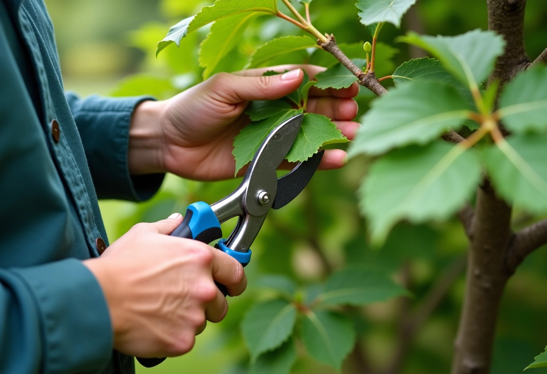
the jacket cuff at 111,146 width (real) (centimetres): 10
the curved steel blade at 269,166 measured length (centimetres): 8
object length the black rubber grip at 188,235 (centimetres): 11
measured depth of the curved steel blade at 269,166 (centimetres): 52
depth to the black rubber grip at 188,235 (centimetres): 49
